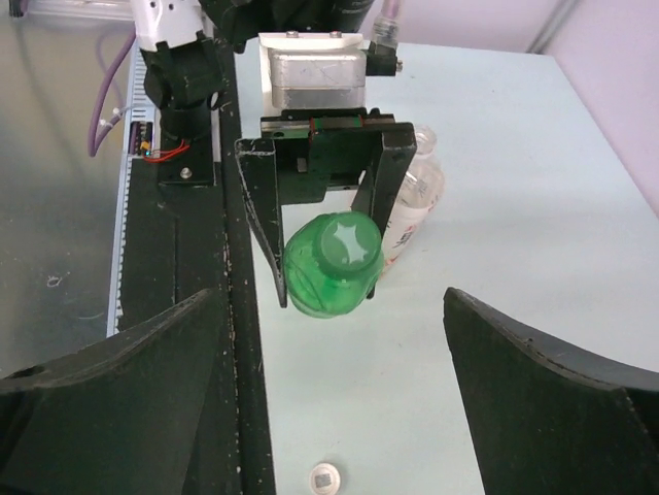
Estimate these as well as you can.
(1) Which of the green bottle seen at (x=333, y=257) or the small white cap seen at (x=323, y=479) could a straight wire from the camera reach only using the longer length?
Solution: the small white cap
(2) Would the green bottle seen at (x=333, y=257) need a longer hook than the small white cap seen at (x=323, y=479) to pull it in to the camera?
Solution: no
